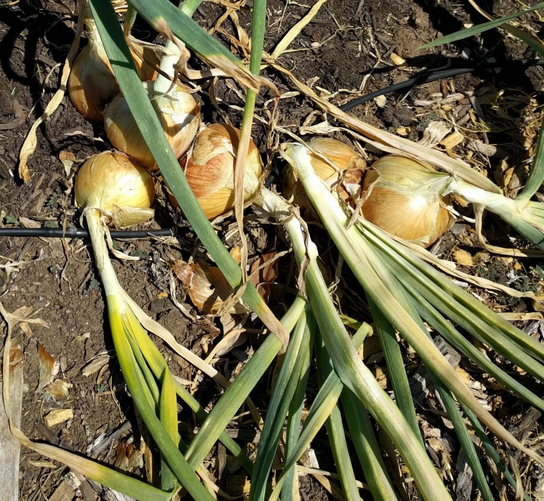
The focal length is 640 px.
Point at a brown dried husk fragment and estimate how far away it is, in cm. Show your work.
Pixel: (205, 286)
Edges: (174, 260), (244, 312)
Size in the image = √((244 − 174)² + (312 − 260)²) = 87 px
Real size ≈ 8.5 cm
Depth = focal length × real size / size in the image = 640 × 8.5 / 87 = 62.5 cm
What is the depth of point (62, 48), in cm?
66.8
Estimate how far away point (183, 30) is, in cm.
45.1
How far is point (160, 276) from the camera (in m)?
0.627
